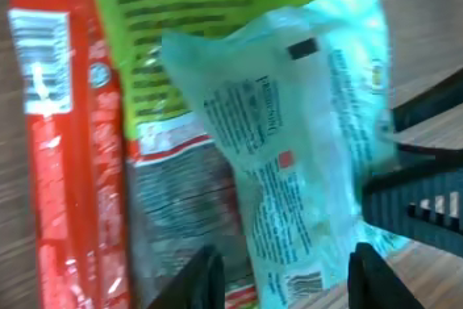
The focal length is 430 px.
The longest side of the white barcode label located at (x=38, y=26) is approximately 0.033 m.
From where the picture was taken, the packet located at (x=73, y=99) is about 0.140 m away.
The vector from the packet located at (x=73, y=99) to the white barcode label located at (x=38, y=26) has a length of 0.025 m.
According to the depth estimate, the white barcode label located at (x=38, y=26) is 0.134 m from the camera.
